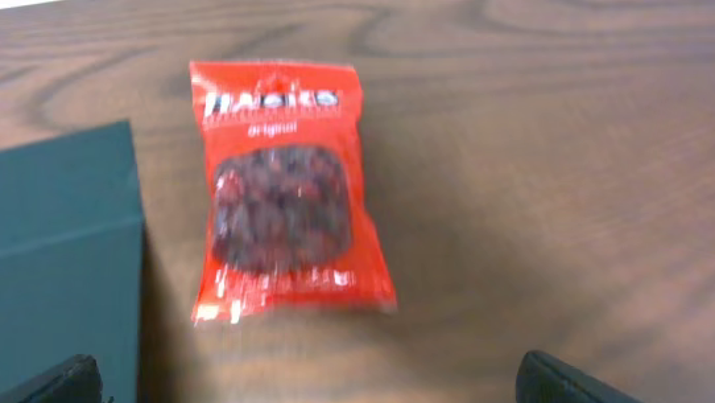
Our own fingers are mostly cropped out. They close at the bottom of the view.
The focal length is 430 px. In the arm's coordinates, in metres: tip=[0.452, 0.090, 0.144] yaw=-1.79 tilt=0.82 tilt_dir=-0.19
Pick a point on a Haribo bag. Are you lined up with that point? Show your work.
Haribo bag: at (293, 243)
Spot straight below the gripper: (309, 398)
Error right in the picture ≈ -0.009 m
Error up in the picture ≈ 0.082 m
Picture right, in the arm's axes = (cos(yaw), sin(yaw)) = (cos(-1.79), sin(-1.79)) = (-0.217, -0.976)
Picture up, in the arm's axes = (-sin(yaw), cos(yaw)) = (0.976, -0.217)
Move = error right * picture right + error up * picture up = -0.009 * (-0.217, -0.976) + 0.082 * (0.976, -0.217) = (0.082, -0.009) m
New position = tip + move = (0.452, 0.090) + (0.082, -0.009) = (0.534, 0.081) m
Distance to move = sqrt(0.082^2 + (-0.009)^2) = 0.082 m
Lined up (within 0.02 m)? 0.082 >= 0.02, so no
